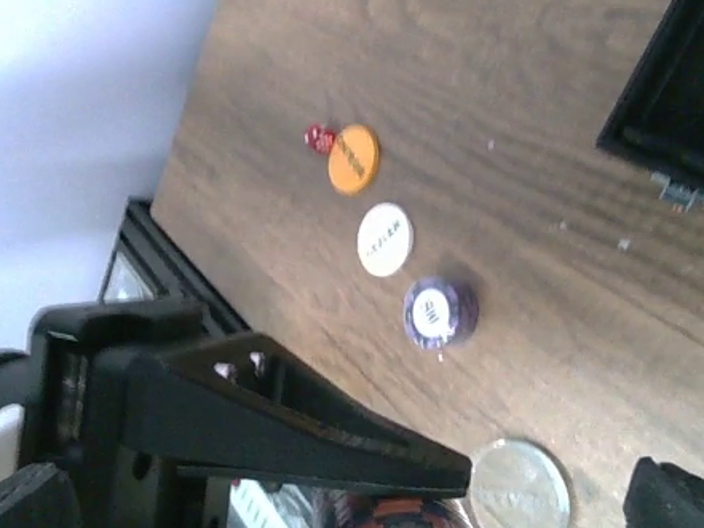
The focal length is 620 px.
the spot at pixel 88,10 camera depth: 606 mm
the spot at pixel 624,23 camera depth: 314 mm
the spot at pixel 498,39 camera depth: 368 mm
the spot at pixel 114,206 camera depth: 716 mm
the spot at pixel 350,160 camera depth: 447 mm
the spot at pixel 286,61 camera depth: 520 mm
